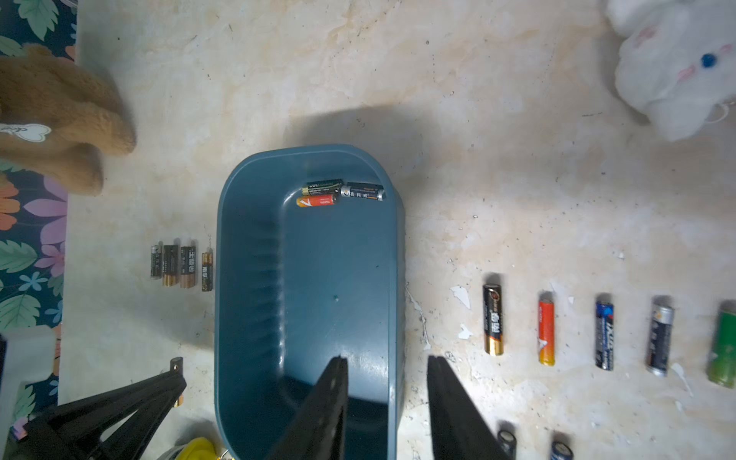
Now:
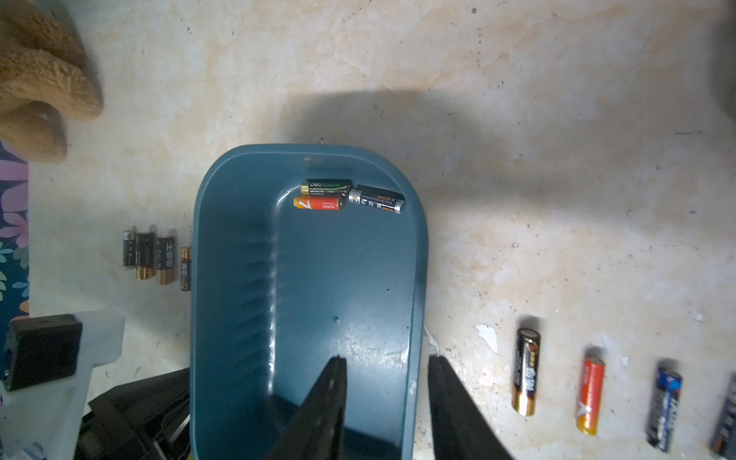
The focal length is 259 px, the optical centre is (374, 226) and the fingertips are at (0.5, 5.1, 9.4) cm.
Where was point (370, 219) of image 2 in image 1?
[358, 208]
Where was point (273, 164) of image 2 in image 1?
[280, 168]
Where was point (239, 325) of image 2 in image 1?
[252, 313]
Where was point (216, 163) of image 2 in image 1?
[234, 169]
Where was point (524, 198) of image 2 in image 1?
[478, 178]
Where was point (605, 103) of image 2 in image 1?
[529, 99]
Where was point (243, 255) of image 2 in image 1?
[255, 250]
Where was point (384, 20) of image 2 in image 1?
[361, 55]
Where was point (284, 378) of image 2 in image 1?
[293, 357]
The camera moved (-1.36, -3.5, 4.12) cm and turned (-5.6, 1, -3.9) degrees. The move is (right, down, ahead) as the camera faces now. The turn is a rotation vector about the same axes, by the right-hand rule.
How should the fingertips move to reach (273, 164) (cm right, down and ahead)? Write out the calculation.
Same point in image 1: (280, 168)
Lens distortion: small
Without the rotation = (280, 168) rotated by (5.6, -1, 3.9) degrees = (277, 134)
Parallax in y = 134 − 164 = -30 px
Pixels from centre = 134 − 226 = -92 px
Depth = (focal length × move down − pixels from centre × move ahead) / parallax = (259 × (-3.5) − (-92) × 4.12) / (-30) = (-906.5 − (-379.04)) / (-30) = -527.46 / (-30) = 17.6 cm
Right of the camera ≈ -6.9 cm
Down from the camera ≈ -3.9 cm
Offset = (right, down, depth) − fingertips = (-6.9, -3.9, 17.6) − (0.5, 5.1, 9.4) = (-7.4, -9.0, 8.2) cm
Between the fingers? no
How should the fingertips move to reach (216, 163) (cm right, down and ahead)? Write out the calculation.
Same point in image 1: (234, 169)
Lens distortion: small
Without the rotation = (234, 169) rotated by (5.6, -1, 3.9) degrees = (229, 131)
Parallax in y = 131 − 163 = -32 px
Pixels from centre = 131 − 226 = -95 px
Depth = (focal length × move down − pixels from centre × move ahead) / parallax = (259 × (-3.5) − (-95) × 4.12) / (-32) = (-906.5 − (-391.4)) / (-32) = -515.1 / (-32) = 16.1 cm
Right of the camera ≈ -9.9 cm
Down from the camera ≈ -3.6 cm
Offset = (right, down, depth) − fingertips = (-9.9, -3.6, 16.1) − (0.5, 5.1, 9.4) = (-10.4, -8.7, 6.7) cm
Between the fingers? no
